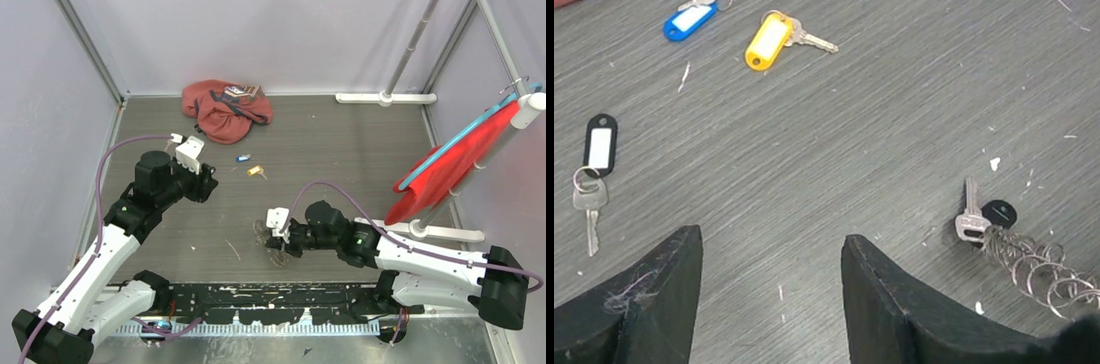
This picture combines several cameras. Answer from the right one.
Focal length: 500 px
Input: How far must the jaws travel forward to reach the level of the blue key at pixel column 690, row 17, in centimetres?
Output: Close to 25.9 cm.
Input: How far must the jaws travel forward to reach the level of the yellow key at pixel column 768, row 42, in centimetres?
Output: Close to 24.0 cm.
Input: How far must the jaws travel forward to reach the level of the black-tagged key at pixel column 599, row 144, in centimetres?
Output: Close to 16.7 cm.
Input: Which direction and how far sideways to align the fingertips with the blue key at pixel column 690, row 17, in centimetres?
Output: About 6.5 cm left, I think.
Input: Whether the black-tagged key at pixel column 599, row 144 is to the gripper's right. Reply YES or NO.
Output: NO.
